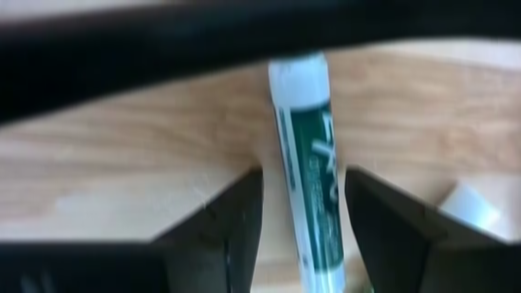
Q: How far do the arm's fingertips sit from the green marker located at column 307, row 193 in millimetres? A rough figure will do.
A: Something like 18 mm.
